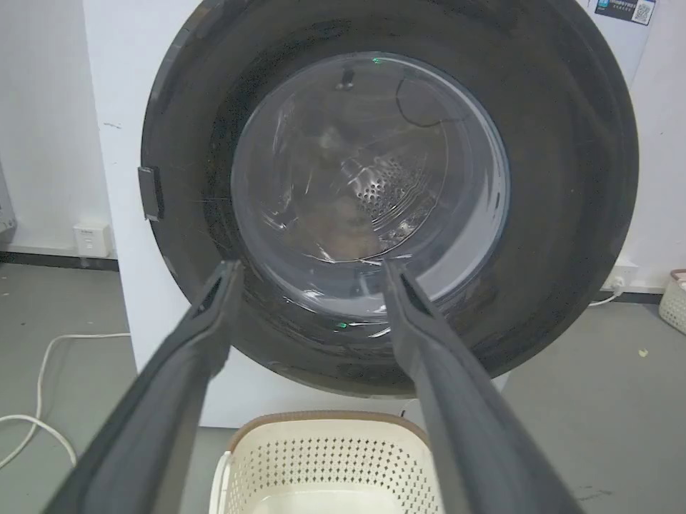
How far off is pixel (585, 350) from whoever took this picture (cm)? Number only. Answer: 100.5
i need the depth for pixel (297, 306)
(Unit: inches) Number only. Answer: 18.6
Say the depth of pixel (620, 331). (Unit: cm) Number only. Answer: 110.5
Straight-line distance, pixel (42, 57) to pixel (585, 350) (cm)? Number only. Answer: 164.4
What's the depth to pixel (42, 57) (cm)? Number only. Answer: 78.7
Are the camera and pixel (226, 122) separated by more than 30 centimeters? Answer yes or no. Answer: Yes
